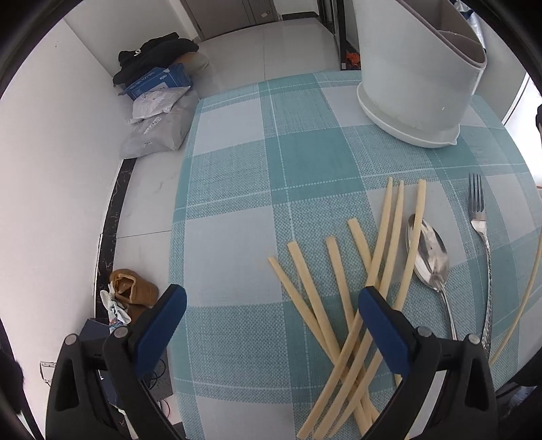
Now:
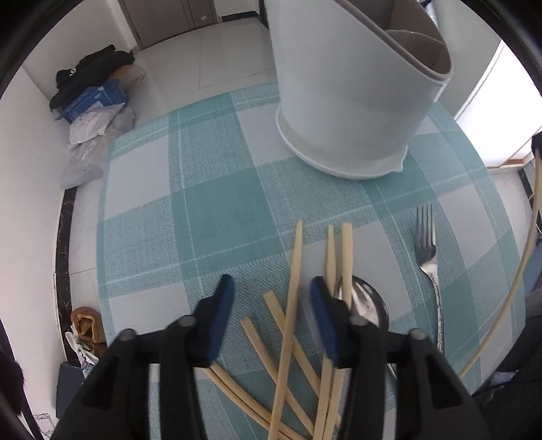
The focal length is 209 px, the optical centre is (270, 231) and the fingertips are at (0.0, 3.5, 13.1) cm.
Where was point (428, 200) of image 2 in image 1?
[477, 172]
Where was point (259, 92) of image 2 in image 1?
[338, 76]
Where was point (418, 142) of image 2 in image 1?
[469, 131]
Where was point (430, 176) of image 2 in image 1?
[478, 158]
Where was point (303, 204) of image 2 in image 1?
[380, 158]
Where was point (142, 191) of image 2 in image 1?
[235, 136]
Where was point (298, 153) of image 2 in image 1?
[376, 120]
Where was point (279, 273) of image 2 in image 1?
[361, 206]
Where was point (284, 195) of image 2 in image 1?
[365, 150]
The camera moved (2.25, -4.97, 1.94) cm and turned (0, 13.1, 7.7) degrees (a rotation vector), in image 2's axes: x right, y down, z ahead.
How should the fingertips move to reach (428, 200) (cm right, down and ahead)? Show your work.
Same point in image 1: (477, 172)
Lens distortion: too large to triangulate
Estimated depth ~ 13.6 cm
Right of the camera ~ 13.1 cm
Down from the camera ~ -2.5 cm
From the fingertips = (right, down, depth) - fingertips = (13.1, -2.5, 13.6) - (0.0, 3.5, 13.1) = (13.1, -6.0, 0.5) cm
Between the fingers? no
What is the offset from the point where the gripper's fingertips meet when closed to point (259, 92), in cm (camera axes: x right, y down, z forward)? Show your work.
Same point in image 1: (338, 76)
Lens distortion: too large to triangulate
Estimated depth ~ 18.2 cm
Right of the camera ~ -1.1 cm
Down from the camera ~ -14.3 cm
From the fingertips = (right, down, depth) - fingertips = (-1.1, -14.3, 18.2) - (0.0, 3.5, 13.1) = (-1.1, -17.8, 5.1) cm
Between the fingers? no
